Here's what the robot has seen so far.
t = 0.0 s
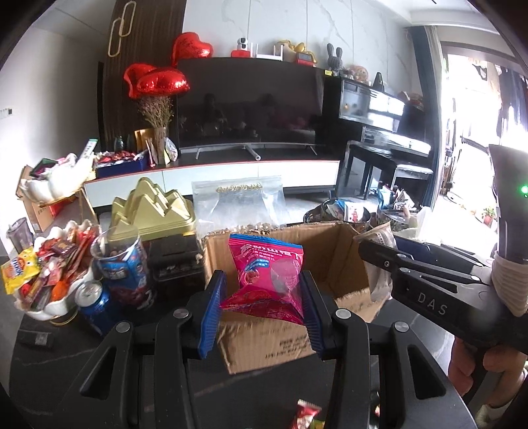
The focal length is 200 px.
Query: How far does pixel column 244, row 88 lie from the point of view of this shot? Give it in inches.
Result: Roughly 49.6 in from the viewpoint.
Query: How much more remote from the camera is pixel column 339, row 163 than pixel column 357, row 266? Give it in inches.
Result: Pixel column 339, row 163 is farther by 46.7 in.
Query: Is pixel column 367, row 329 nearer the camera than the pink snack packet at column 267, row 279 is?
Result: Yes
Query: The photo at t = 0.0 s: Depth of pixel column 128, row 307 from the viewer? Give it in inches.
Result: Pixel column 128, row 307 sits about 11.5 in away.
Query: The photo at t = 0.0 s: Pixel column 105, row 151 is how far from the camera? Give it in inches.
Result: 49.4 in from the camera.
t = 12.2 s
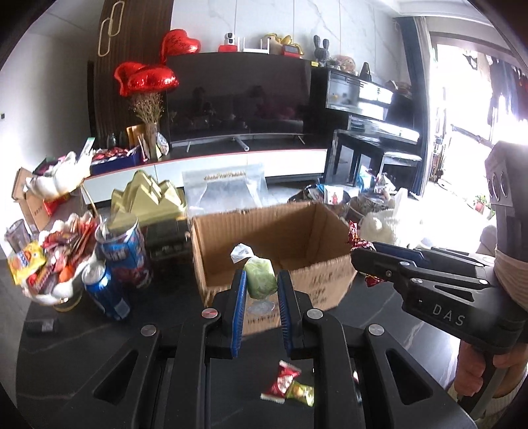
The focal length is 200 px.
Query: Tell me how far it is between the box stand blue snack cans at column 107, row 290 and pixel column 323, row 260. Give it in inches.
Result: roughly 15.8 in
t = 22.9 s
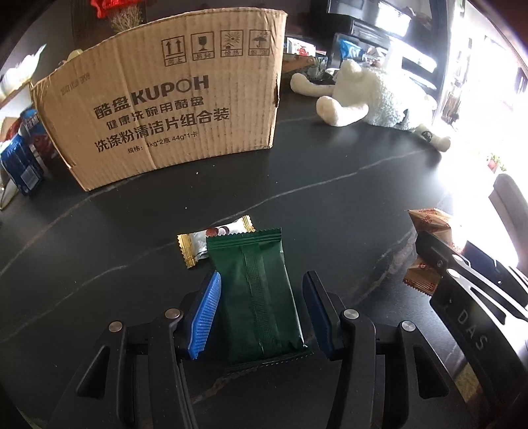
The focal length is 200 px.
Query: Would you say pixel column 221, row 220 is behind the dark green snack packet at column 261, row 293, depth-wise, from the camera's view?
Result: Yes
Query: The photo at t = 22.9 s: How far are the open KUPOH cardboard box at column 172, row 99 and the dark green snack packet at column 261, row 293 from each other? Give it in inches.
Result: Somewhere around 6.4 in.
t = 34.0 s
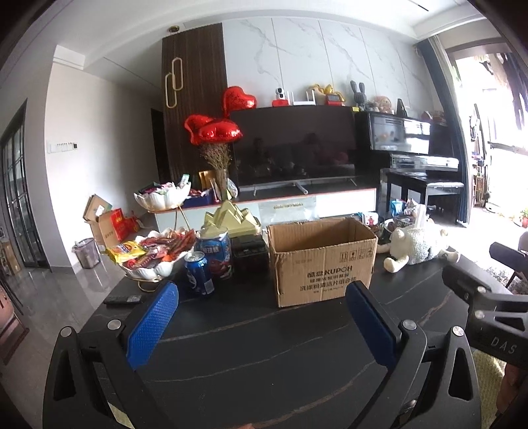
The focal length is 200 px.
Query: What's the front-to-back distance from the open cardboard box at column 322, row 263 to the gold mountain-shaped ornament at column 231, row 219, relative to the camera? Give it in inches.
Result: Close to 10.3 in.
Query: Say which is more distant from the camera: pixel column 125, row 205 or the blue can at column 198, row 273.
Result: Pixel column 125, row 205, it's more distant.
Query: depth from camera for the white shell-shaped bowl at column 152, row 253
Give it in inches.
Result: Close to 20.7 in.
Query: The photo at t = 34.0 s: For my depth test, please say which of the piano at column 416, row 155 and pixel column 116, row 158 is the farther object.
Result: Pixel column 116, row 158, it's more distant.
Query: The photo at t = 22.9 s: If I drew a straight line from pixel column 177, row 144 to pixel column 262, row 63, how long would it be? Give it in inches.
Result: Around 4.2 in, point to point.
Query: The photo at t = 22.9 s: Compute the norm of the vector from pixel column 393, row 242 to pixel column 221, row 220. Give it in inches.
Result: Somewhere around 6.2 in.
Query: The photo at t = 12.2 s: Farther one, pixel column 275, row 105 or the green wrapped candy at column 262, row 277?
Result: Pixel column 275, row 105 lies farther out.
